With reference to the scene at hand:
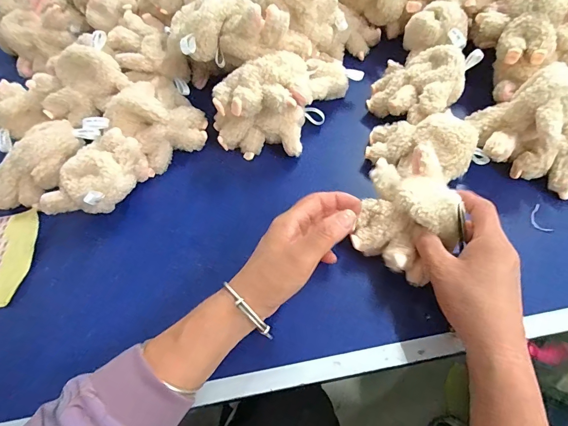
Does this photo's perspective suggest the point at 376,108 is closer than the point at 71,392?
No

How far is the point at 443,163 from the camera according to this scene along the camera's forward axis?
0.398 meters

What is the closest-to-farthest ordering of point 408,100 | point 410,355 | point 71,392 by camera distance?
point 71,392 → point 410,355 → point 408,100

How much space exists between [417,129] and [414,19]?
18.4 cm

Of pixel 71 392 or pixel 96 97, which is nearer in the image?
pixel 71 392

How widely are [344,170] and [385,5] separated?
0.846ft

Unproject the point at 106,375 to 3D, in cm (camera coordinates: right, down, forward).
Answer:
(-14.1, 12.9, 28.6)

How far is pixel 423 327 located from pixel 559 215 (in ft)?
0.687

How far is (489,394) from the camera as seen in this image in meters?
0.264

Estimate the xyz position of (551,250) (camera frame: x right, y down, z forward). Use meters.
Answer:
(0.284, 0.040, 0.373)

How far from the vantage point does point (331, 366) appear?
33.1 centimetres

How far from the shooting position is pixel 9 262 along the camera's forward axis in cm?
41.6

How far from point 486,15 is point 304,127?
0.888 feet

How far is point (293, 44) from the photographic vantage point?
452mm

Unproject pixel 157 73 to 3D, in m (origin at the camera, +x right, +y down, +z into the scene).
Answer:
(-0.182, -0.200, 0.515)

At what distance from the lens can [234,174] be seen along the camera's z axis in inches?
18.49

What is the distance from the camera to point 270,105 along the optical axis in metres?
0.420

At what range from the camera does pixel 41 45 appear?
0.581 metres

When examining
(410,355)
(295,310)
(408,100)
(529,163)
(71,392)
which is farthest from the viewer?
(408,100)

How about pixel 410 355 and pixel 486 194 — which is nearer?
pixel 410 355

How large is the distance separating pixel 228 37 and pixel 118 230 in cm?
27.1

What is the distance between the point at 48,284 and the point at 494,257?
1.466ft

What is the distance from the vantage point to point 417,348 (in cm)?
33.2
